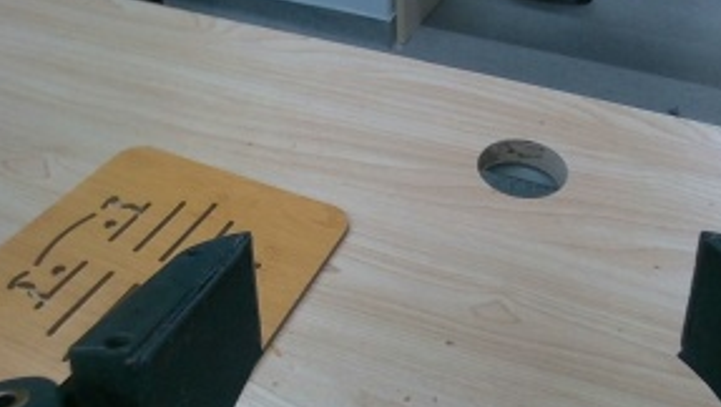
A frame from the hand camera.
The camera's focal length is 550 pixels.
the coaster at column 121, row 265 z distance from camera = 26 centimeters
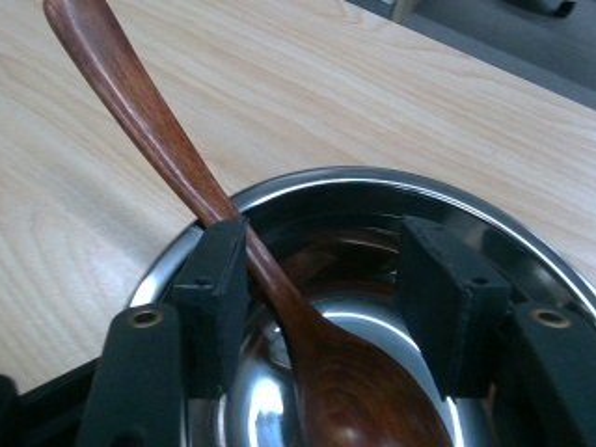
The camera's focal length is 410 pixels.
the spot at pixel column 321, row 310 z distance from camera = 14 centimeters
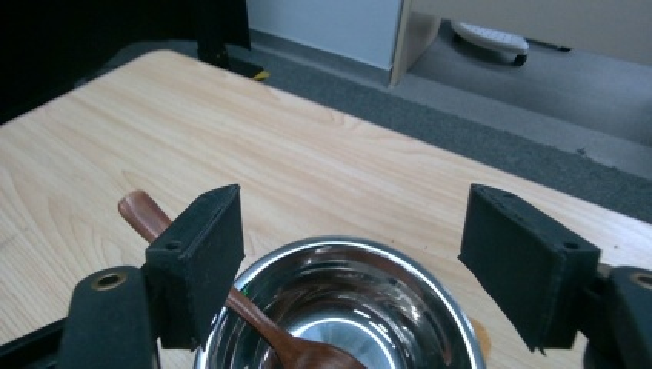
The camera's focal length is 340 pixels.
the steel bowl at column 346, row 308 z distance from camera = 21 centimeters
